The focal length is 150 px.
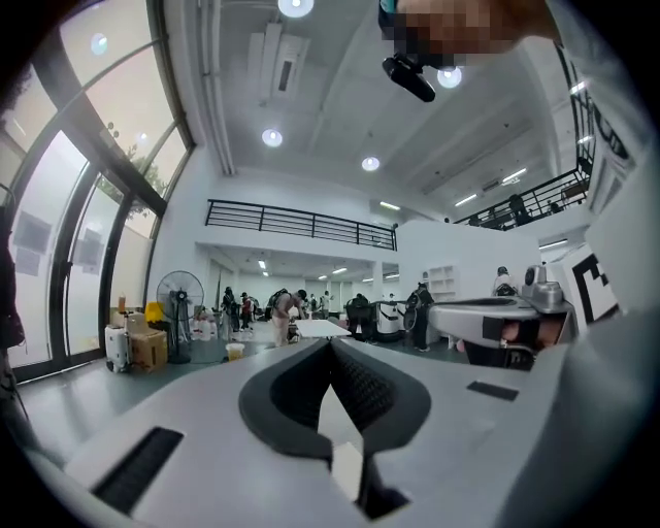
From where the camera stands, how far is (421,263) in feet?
14.156

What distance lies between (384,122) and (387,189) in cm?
273.0

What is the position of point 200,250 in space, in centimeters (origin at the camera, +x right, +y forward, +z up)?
(-374.6, 382.9, 40.9)

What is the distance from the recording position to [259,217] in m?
4.262

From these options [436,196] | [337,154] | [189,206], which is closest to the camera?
[189,206]

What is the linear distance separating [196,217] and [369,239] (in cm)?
547.0

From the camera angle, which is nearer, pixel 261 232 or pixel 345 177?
pixel 261 232

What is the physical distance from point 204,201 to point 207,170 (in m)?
0.879

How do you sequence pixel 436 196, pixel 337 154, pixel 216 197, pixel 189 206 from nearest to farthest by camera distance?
pixel 189 206, pixel 216 197, pixel 337 154, pixel 436 196

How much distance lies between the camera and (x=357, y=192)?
5.640 m

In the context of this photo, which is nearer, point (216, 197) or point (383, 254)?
point (216, 197)

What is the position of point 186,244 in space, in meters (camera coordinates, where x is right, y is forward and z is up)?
(-3.487, 3.039, 0.469)

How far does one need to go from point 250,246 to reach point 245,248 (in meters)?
0.202

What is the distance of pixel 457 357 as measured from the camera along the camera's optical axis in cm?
223.4

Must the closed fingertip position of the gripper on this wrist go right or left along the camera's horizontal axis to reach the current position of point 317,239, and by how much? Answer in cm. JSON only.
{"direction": "left", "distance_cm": 34.6}

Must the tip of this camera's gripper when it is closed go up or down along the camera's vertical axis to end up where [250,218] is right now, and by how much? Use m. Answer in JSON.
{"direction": "up", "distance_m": 1.393}

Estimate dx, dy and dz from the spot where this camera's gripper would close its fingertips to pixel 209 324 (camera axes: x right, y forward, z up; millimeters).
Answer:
(-2914, 3046, -1431)

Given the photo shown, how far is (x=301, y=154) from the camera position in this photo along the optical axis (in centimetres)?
501.5

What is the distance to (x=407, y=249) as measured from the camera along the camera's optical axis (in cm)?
494.0

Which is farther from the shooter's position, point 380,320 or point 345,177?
point 345,177

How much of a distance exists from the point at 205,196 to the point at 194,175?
84.6 cm

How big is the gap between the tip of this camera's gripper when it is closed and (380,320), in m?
4.367

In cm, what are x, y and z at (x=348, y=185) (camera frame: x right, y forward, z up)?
(73.0, 543.1, 294.4)

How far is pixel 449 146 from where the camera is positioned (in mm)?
3947

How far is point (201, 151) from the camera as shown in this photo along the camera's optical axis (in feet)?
8.998

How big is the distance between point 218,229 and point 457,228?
249.77 inches

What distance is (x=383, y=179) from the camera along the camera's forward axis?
599.2 centimetres
